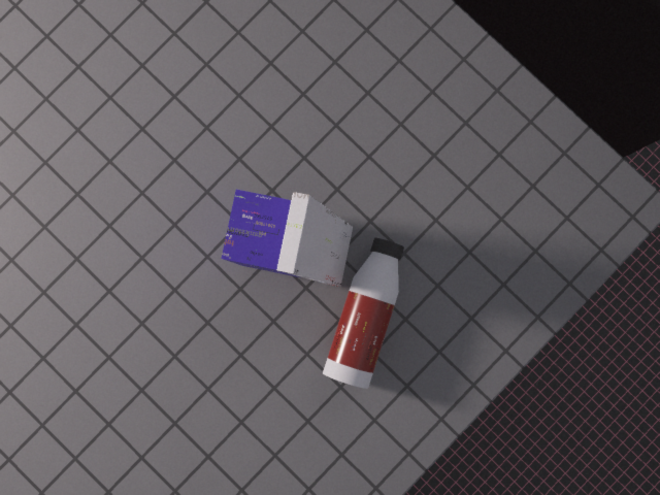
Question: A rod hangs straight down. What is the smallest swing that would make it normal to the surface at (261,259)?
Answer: 0 degrees

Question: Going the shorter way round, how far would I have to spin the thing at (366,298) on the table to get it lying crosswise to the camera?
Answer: 72 degrees

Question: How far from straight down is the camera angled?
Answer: 4 degrees

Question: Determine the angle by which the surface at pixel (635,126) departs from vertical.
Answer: 0 degrees

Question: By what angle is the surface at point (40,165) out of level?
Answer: 0 degrees

